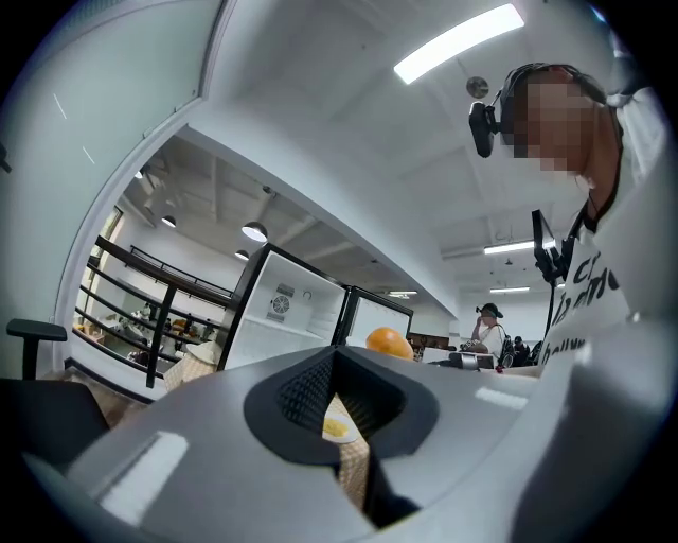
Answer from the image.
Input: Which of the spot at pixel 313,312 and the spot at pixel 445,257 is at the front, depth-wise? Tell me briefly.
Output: the spot at pixel 313,312
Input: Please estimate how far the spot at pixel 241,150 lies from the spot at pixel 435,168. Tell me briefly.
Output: About 2825 millimetres, straight-line.
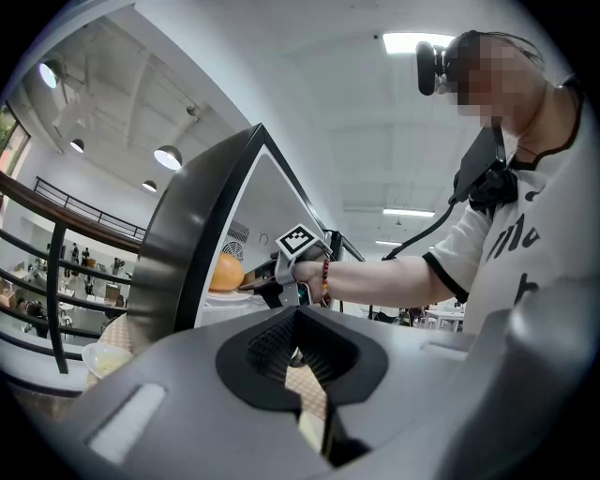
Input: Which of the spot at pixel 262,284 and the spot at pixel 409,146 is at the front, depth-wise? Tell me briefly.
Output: the spot at pixel 262,284
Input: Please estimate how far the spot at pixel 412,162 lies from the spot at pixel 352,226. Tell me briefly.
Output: About 3127 millimetres, straight-line.
